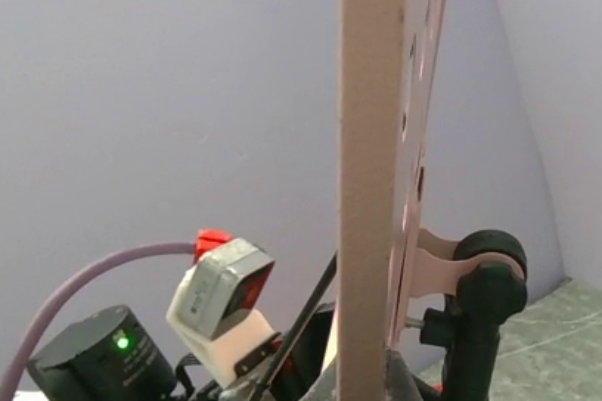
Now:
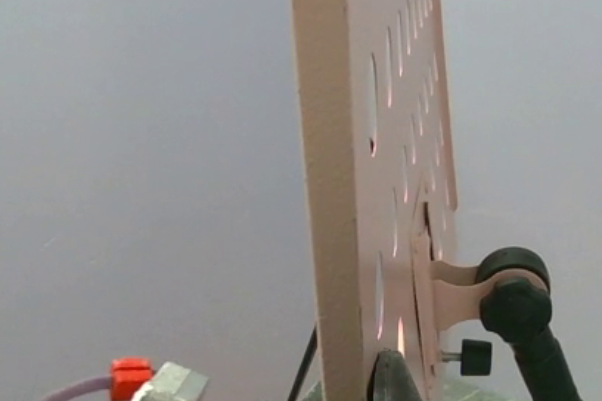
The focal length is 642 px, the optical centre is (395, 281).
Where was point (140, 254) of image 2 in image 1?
[283, 151]
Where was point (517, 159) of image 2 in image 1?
out of view
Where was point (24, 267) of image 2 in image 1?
[181, 161]
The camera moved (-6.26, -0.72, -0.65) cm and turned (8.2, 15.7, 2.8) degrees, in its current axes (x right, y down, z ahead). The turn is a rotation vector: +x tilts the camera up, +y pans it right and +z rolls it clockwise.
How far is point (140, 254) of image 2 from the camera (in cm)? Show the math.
Match in image 1: (283, 151)
Lens distortion: small
With the camera's turn undone = (283, 151) rotated by (-8.2, -15.7, -2.8) degrees = (87, 248)
Parallax in x = 87 - 140 = -53 px
Pixels from centre = 87 - 395 = -308 px
Depth = (focal length * move right - pixels from centre * move ahead) / parallax = (642 * (-6.26) - (-308) * (-0.65)) / (-53) = (-4018.92 - 200.2) / (-53) = -4219.12 / (-53) = 79.6 cm
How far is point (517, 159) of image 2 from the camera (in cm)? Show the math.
Match in image 1: out of view, so can't triangulate
Depth by eye ≈ 78.0 cm
